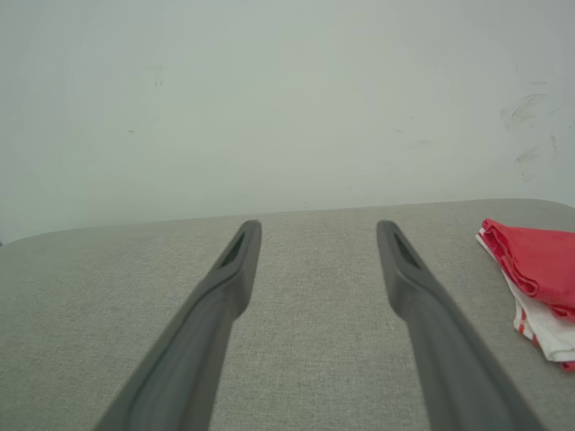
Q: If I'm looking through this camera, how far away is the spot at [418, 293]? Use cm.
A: It's about 7.4cm away.
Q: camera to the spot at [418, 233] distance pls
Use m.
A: Roughly 0.382m from the viewpoint.
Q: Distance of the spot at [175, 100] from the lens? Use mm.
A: Roughly 650mm.
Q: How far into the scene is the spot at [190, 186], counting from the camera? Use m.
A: Approximately 0.728m.
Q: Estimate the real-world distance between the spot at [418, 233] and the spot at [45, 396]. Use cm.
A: Straight line: 42.2cm.
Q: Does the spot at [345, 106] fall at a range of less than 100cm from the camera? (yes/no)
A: yes
